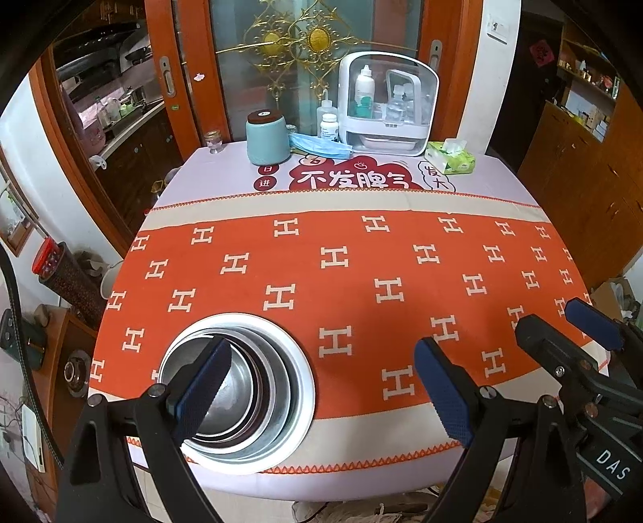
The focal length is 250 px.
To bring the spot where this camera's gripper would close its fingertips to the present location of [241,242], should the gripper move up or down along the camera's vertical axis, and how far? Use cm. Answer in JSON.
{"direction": "up", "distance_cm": 9.1}

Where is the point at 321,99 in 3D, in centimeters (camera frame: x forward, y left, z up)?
(63.2, -0.4, 53.5)

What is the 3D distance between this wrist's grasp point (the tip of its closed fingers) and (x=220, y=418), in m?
0.170

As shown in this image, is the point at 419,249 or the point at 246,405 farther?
the point at 419,249

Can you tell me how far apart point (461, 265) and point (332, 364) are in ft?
0.999

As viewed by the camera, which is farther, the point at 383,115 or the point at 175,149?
the point at 175,149

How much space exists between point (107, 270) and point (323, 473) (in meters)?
1.590

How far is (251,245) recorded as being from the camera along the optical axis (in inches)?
17.41

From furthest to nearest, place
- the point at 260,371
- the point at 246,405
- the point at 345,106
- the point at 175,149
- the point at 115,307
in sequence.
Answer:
the point at 175,149
the point at 345,106
the point at 115,307
the point at 260,371
the point at 246,405

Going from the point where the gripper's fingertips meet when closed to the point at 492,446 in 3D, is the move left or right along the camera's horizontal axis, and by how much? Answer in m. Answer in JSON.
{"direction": "right", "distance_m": 0.050}

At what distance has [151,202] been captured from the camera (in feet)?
4.399

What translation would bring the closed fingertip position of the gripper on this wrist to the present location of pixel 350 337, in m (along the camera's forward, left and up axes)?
(0.213, -0.043, -0.059)

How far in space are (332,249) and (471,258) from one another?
28.1 cm

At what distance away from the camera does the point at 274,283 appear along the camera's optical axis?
1.297 ft

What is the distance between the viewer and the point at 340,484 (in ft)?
0.735

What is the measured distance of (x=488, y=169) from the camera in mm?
646

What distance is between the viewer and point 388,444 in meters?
0.254

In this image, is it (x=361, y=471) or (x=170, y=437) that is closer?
(x=170, y=437)

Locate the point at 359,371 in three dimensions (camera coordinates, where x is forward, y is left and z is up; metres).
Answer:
(0.315, -0.054, -0.135)

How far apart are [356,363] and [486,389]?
26.5 cm

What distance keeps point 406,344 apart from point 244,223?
0.374 m

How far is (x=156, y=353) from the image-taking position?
31.7 cm

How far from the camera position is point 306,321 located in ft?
1.177

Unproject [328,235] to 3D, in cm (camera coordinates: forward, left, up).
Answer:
(45.4, -1.6, 6.7)

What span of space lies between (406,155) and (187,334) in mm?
704

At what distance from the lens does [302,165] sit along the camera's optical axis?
60.4 centimetres

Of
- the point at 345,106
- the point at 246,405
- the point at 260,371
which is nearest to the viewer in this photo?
the point at 246,405
